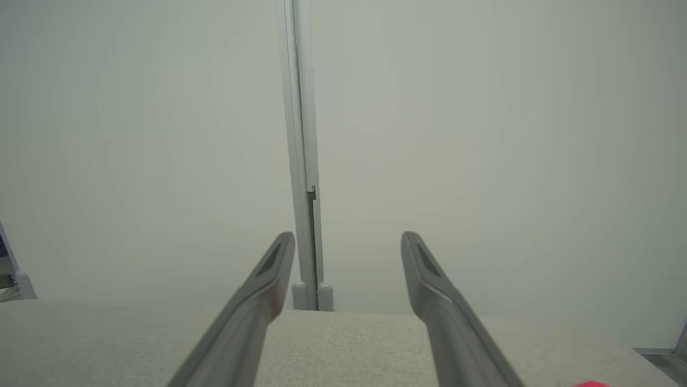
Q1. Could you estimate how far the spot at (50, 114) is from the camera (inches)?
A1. 25.8 inches or so.

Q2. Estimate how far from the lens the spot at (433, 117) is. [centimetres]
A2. It's 57.1 centimetres away.

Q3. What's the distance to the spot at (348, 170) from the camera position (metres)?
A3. 0.620 metres, roughly.

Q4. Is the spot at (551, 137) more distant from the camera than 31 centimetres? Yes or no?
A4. yes

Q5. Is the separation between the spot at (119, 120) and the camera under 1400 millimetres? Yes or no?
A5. yes

